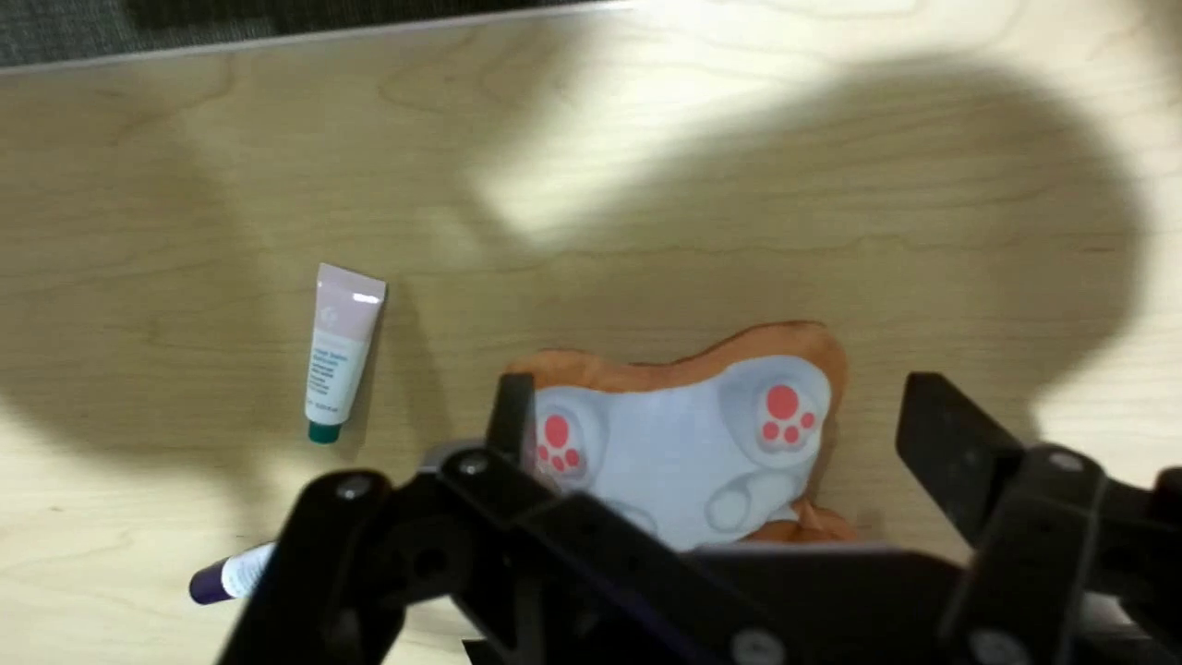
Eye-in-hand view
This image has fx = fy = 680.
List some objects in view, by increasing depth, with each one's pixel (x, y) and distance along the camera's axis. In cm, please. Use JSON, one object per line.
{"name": "small white tube", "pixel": [348, 305], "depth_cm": 24.4}
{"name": "white tube purple cap", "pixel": [236, 576], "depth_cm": 29.1}

